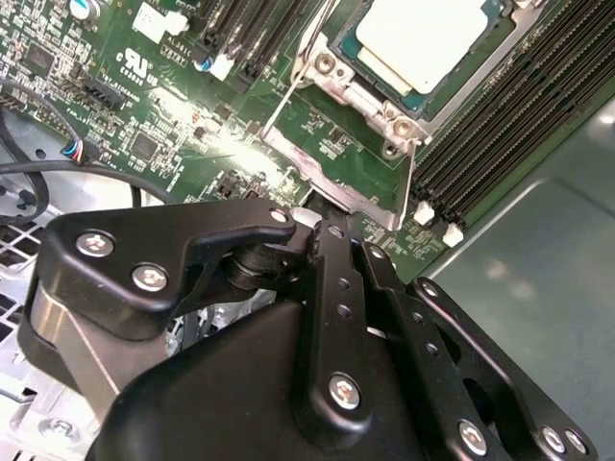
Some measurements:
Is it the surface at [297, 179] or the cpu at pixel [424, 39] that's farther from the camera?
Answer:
the surface at [297, 179]
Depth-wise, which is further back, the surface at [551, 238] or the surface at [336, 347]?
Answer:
the surface at [551, 238]
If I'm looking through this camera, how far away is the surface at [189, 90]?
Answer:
17.9 cm
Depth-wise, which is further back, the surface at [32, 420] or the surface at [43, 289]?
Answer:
the surface at [32, 420]
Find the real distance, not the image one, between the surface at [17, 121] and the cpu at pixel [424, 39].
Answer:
21.0 cm
